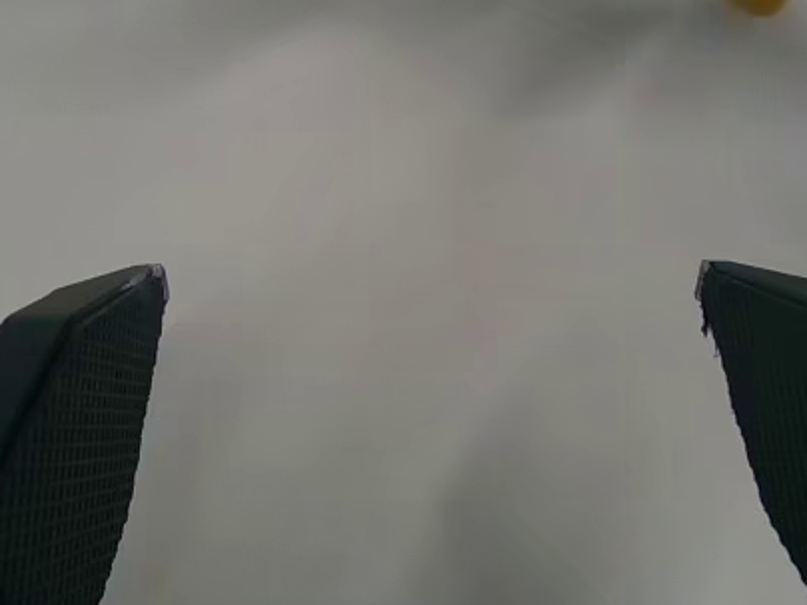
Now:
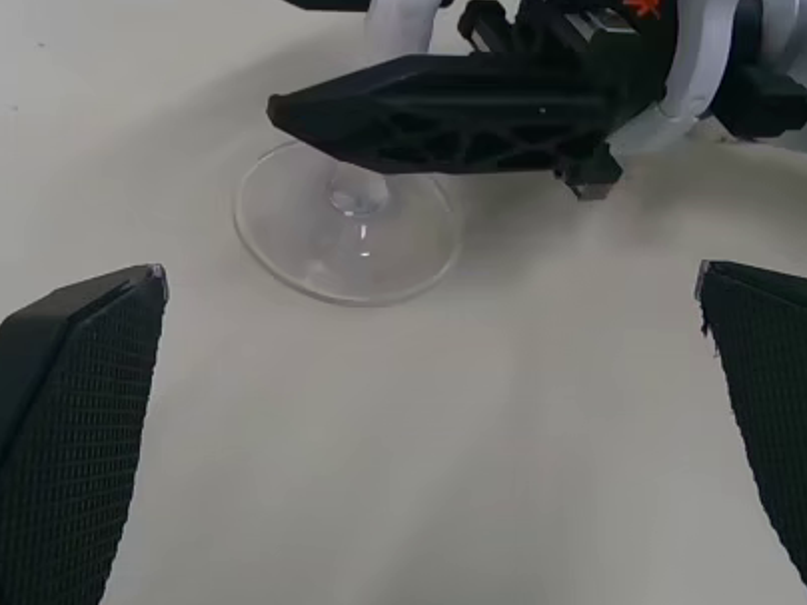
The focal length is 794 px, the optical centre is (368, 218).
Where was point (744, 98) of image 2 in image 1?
moved
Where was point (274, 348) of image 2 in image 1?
[304, 208]
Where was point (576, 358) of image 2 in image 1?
[621, 243]
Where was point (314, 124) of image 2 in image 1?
moved
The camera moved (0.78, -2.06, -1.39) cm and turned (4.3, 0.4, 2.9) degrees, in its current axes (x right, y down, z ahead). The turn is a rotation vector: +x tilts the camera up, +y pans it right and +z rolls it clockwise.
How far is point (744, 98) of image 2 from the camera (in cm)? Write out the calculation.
In image 1: it moved, so can't triangulate
Estimated depth ~ 21.8 cm
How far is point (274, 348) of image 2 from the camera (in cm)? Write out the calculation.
In image 1: (304, 208)
Lens distortion: small
Corrected for the turn = (304, 208) rotated by (-4.3, -0.4, -2.9) degrees = (299, 271)
Disparity in y = 271 - 348 = -77 px
Pixels from centre = 271 - 218 = 53 px
Depth = (focal length * move down - pixels from centre * move ahead) / disparity = (794 * (-2.06) - 53 * (-1.39)) / (-77) = (-1635.64 - (-73.67)) / (-77) = -1561.97 / (-77) = 20.3 cm
